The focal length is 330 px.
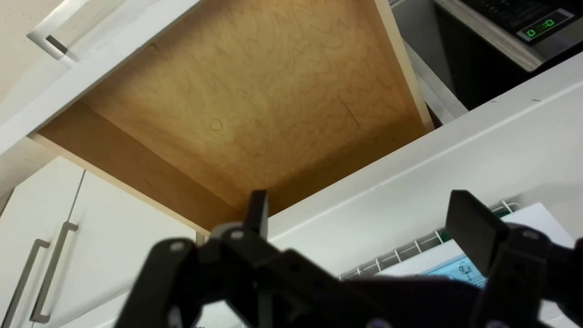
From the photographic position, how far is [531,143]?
0.425 m

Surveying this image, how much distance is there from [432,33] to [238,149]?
0.533 meters

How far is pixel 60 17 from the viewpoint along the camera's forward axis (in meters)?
0.330

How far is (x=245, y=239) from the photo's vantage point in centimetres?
11.3

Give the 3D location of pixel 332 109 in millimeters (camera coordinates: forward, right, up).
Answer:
(539, 63, 89)

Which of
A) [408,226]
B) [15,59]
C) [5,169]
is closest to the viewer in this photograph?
[408,226]

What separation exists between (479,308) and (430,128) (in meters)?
0.430

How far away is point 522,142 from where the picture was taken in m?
0.420

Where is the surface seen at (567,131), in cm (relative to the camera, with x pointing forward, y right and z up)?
(42.2, 34.5, 4.1)

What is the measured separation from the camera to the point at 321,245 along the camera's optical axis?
0.507 meters

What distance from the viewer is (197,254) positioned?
11.1 centimetres

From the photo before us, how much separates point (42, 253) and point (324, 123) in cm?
81.3

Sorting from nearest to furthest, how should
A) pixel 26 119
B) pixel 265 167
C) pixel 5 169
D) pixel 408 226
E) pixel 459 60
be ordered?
pixel 26 119 → pixel 408 226 → pixel 265 167 → pixel 459 60 → pixel 5 169

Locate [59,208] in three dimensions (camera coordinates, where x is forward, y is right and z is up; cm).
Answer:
(96.9, -67.8, -12.8)

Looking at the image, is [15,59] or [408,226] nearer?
[408,226]

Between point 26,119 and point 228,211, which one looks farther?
point 228,211

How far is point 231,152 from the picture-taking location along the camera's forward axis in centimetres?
57.8

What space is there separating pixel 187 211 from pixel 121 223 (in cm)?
30.2

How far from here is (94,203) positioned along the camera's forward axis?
89.0cm

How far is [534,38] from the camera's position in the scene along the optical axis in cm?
50.5

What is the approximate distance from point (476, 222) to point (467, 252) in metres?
0.015

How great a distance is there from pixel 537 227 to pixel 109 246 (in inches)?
30.99
